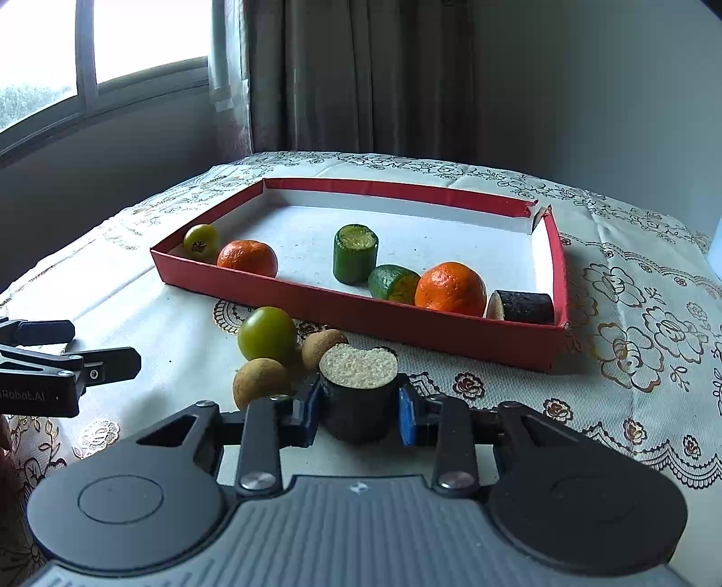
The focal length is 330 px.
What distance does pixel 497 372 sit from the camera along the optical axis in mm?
176

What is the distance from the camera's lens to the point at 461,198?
1.030ft

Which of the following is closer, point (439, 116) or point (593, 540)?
point (593, 540)

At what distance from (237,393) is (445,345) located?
0.114 m

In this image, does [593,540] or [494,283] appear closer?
[593,540]

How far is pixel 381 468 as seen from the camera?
13.6cm

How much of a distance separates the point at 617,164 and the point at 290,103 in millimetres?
953

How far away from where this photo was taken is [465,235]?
30.3cm

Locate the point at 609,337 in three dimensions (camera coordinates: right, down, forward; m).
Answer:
(0.177, 0.026, 0.187)

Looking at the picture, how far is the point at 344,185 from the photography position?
1.156 feet

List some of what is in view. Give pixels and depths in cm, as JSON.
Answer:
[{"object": "green fruit", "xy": [266, 334], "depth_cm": 17.3}, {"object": "red tray", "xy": [361, 316], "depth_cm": 19.3}]

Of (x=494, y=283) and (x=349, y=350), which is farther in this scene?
(x=494, y=283)

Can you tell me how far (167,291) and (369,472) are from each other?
0.225m

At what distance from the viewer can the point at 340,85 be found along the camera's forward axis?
76.1 cm

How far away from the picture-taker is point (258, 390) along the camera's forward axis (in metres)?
0.147

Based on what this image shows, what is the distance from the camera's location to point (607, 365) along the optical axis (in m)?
0.168

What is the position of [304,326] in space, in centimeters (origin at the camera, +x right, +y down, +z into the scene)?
(-3.4, 1.6, 21.4)

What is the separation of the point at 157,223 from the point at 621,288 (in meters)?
0.536
